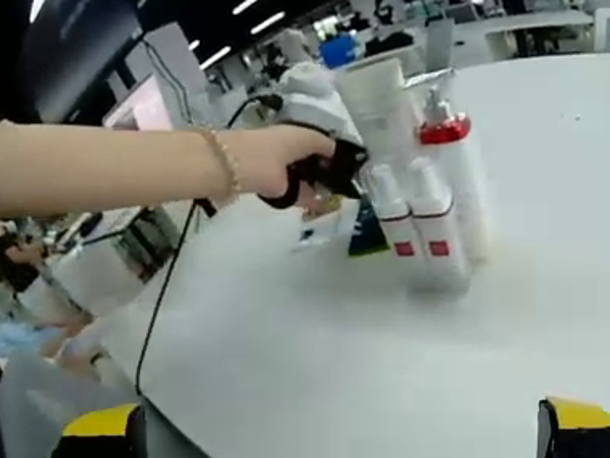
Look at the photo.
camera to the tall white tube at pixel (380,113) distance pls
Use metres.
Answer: It's 0.26 m away.
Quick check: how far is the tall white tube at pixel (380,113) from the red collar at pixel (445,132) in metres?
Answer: Around 0.05 m.
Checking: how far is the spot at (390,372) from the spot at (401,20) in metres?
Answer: I get 6.00 m.
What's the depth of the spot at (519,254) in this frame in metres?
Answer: The spot at (519,254) sits about 0.26 m away.
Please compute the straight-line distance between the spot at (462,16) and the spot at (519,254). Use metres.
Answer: I'd say 4.17 m.
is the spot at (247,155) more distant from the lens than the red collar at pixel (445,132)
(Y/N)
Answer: Y
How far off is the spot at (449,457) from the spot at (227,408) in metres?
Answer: 0.20 m
